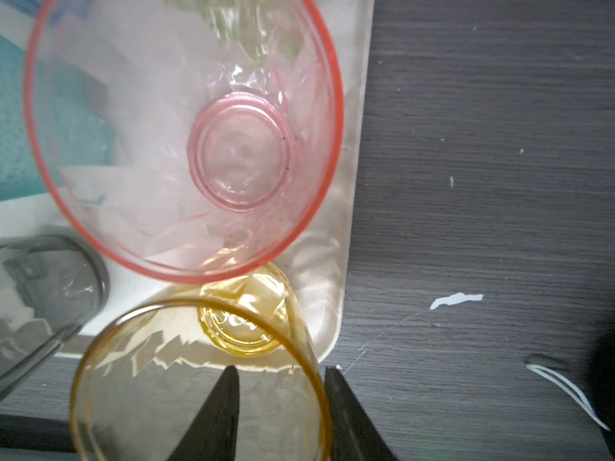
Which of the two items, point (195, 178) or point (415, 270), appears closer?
point (195, 178)

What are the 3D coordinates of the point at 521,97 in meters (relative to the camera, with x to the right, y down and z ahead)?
(0.122, -0.071, 0.159)

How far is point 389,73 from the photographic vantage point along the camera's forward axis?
0.502ft

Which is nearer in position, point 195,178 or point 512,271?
point 195,178

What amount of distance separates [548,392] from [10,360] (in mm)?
308

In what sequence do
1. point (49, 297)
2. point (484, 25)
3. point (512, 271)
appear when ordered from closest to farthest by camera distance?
point (49, 297) < point (484, 25) < point (512, 271)

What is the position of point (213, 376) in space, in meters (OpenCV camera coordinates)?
(-0.049, 0.070, 0.129)

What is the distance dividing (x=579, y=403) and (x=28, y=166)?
0.346 m

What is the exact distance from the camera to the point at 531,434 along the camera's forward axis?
0.633 ft

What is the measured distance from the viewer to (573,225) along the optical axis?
171mm

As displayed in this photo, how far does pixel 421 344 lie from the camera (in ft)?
0.589

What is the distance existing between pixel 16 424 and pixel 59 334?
135 millimetres

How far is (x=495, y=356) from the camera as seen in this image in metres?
0.183

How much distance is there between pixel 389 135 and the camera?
0.158 m

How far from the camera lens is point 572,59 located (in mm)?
157

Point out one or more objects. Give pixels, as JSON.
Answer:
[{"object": "pink see-through tumbler", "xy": [185, 139]}]

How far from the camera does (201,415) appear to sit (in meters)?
0.073
